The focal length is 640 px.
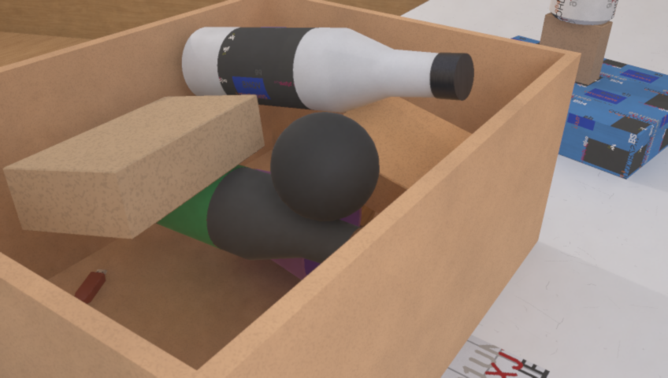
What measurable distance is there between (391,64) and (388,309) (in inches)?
7.26

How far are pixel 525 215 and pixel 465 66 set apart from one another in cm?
14.0

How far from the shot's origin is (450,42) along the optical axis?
52.4 cm

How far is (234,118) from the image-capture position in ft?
1.371

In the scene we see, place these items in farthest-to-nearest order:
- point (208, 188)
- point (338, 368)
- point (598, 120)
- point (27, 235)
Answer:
point (598, 120) → point (27, 235) → point (208, 188) → point (338, 368)

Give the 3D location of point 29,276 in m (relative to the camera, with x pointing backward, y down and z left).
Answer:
(-0.238, 0.032, 0.113)

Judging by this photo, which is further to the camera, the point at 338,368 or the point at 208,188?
the point at 208,188

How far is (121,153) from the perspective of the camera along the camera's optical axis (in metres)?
0.345

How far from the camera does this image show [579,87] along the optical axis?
0.745m

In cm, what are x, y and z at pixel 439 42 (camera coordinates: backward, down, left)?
(-53.0, -12.0, -8.7)

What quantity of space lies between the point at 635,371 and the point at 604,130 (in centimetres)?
30.1

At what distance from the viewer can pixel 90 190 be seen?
32.9 centimetres

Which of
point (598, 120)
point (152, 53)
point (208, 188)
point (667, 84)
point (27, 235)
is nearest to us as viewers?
point (208, 188)

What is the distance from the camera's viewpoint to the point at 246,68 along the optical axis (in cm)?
47.7

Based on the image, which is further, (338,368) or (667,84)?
(667,84)

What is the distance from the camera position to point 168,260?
52.1 cm

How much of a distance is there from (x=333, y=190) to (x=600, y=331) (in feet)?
0.796

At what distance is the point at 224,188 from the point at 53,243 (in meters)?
0.163

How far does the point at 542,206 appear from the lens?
534 mm

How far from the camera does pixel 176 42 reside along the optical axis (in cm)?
53.1

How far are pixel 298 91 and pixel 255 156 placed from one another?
0.225 metres

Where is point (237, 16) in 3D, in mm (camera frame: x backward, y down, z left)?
(-583, -156, 87)

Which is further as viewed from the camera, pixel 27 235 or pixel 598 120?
pixel 598 120
